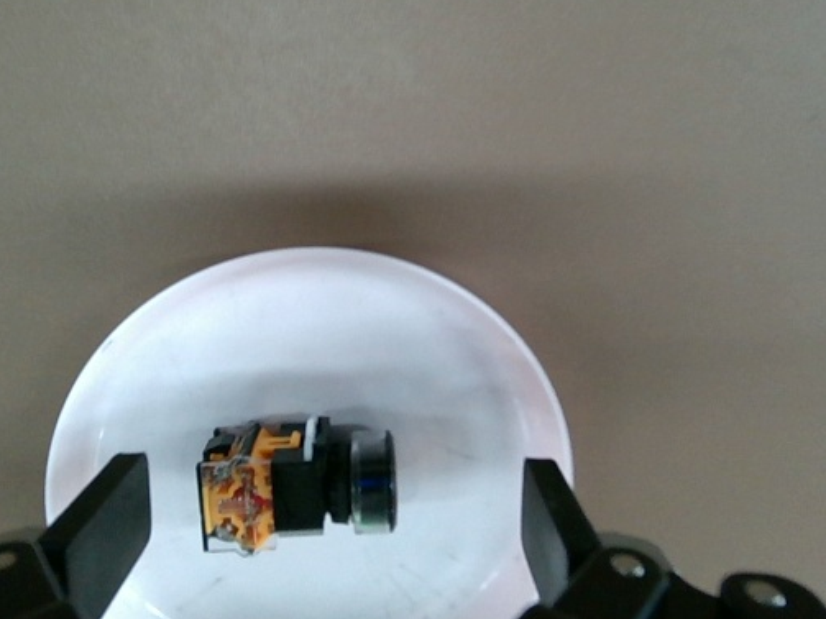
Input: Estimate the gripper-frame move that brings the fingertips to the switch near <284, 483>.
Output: 2.2cm left / 2.7cm down / 4.7cm forward
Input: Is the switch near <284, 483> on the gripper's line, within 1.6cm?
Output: no
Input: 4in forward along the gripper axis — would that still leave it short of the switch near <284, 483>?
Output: no
